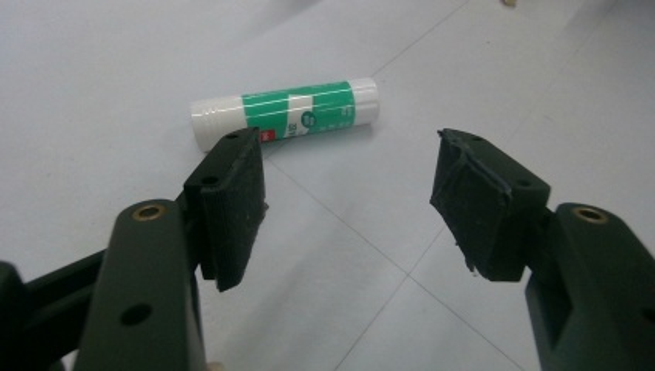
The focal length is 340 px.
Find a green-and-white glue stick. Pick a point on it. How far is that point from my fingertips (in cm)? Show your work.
Where the fingertips would meet: pixel (342, 171), depth ≈ 10.8 cm
Green-and-white glue stick: pixel (286, 112), depth ≈ 16.9 cm
Forward = object depth - fingertip depth = 16.9 - 10.8 = 6.1 cm
Right of the fingertips ≈ -2.5 cm
Down from the fingertips ≈ -3.2 cm
Total distance = √(forward² + right² + down²) = √(6.1² + (-2.5)² + (-3.2)²) = 7.3 cm
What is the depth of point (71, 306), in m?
0.065
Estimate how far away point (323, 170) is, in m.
0.177
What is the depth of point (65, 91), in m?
0.194
